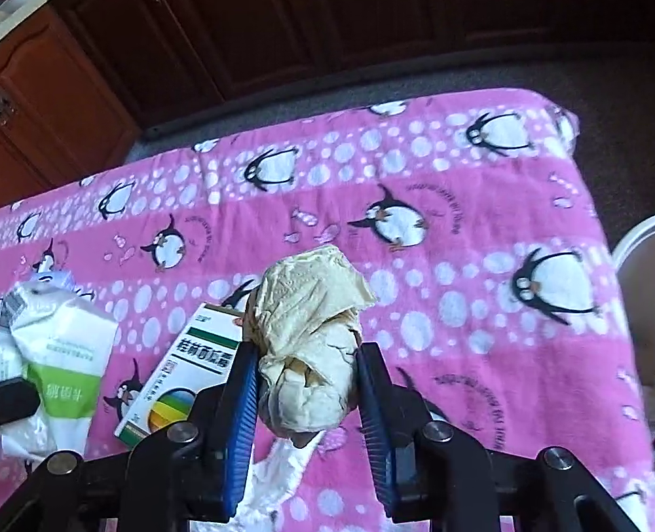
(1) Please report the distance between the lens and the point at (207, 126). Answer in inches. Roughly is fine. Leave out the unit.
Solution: 54
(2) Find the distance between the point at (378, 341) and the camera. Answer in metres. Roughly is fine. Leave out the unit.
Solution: 0.23
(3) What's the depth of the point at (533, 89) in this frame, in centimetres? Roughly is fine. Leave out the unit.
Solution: 104
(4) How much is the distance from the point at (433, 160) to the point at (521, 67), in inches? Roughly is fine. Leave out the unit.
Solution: 45
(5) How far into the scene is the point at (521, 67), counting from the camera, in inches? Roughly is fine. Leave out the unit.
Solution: 44
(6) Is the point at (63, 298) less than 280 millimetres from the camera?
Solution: Yes.
